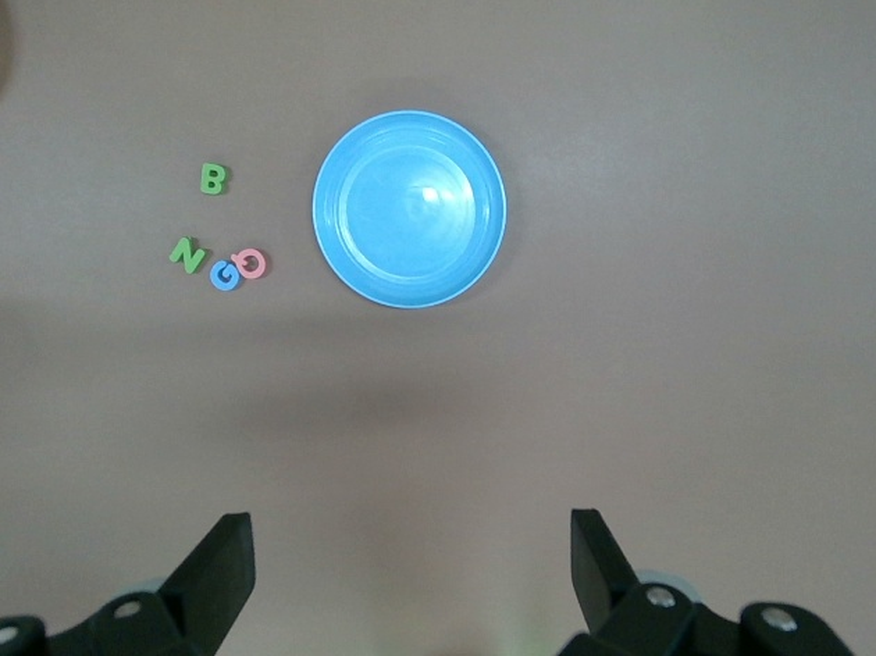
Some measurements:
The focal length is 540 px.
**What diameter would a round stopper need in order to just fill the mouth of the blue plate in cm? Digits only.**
18.6

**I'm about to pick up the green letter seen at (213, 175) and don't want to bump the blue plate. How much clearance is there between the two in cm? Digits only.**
9.9

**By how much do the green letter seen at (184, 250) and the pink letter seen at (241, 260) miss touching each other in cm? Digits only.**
3.1

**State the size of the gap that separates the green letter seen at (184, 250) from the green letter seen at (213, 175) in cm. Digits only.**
5.3

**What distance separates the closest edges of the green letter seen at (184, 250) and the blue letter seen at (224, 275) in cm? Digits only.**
1.2

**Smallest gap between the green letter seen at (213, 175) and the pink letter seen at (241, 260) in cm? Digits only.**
6.3

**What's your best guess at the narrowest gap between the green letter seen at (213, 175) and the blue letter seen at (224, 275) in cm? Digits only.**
7.1

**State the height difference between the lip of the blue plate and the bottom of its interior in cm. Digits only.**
2.1

